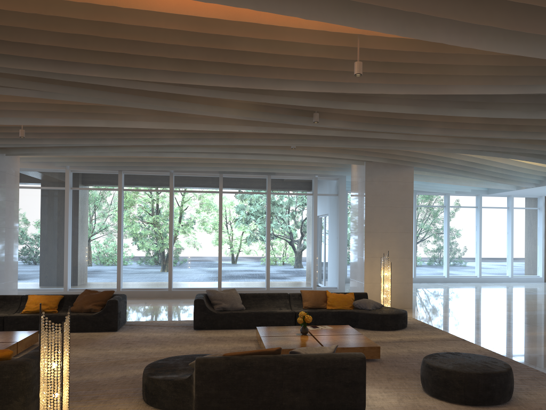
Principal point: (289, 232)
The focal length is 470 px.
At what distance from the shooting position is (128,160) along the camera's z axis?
12.4m

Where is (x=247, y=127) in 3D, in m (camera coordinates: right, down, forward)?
(-0.71, -1.77, 7.97)

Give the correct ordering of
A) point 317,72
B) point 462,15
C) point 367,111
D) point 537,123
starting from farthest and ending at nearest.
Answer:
point 537,123
point 367,111
point 317,72
point 462,15

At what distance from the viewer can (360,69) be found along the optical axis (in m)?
5.08

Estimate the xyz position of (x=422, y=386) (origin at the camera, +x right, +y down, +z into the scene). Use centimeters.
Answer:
(151, 175, 536)

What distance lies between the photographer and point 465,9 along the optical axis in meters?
4.01

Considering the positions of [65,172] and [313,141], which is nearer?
[313,141]

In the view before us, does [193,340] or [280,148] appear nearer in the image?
[193,340]

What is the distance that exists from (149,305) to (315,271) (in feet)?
15.7

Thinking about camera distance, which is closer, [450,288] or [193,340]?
[193,340]

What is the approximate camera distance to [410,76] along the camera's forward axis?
5.65 metres

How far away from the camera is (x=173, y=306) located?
38.3 feet

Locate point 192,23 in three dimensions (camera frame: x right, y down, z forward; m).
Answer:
(-0.99, -2.13, 4.83)

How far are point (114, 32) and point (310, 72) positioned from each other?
2159 mm

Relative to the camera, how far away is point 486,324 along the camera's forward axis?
9.66 meters

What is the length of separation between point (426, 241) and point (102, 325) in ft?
44.6

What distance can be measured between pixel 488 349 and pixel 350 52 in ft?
16.6

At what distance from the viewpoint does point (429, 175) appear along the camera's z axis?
14.5 meters

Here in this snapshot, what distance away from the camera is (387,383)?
5642 millimetres

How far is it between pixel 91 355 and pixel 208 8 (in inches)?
194

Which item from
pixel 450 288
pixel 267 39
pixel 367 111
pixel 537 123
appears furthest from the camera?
pixel 450 288

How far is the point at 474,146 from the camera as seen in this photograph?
9.33 meters

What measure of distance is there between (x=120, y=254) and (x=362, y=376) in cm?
998
